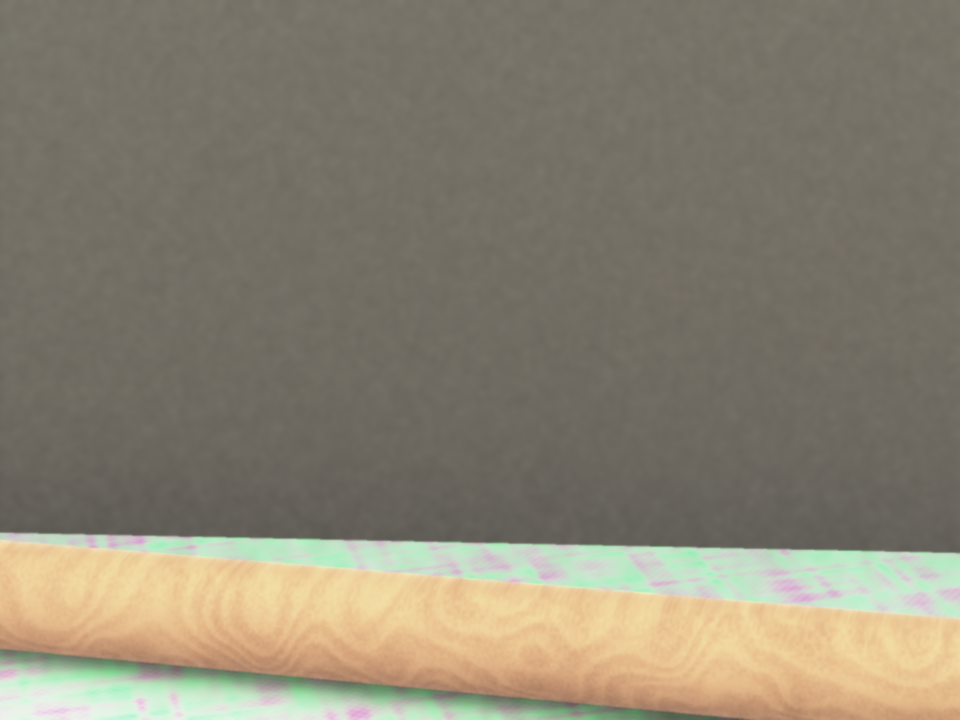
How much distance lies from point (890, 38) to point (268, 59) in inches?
5.78

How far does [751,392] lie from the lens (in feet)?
2.004

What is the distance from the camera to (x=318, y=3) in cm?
59.6

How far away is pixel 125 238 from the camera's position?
62.0cm

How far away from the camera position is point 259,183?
611 mm

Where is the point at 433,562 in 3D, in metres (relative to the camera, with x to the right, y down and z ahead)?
(-0.011, 0.050, 0.621)

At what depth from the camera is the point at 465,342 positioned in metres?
0.617

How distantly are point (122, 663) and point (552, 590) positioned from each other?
0.104m

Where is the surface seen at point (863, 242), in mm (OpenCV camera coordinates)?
(91, -28, 596)

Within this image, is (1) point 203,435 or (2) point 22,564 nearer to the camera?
(2) point 22,564

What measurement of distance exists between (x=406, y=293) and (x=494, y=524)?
0.208 ft

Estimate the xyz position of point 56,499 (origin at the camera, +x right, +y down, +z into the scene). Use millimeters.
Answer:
(-108, 36, 644)

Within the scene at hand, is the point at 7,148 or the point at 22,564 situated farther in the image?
the point at 7,148

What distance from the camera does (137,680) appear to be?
1.838 feet

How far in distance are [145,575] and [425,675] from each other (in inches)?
2.67

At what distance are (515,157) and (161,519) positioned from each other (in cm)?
13.3

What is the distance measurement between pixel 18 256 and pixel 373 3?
112 millimetres

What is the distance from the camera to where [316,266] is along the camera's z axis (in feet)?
2.021

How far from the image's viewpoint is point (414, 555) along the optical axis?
62.6cm

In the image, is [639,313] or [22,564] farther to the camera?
[639,313]

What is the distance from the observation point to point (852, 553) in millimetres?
618
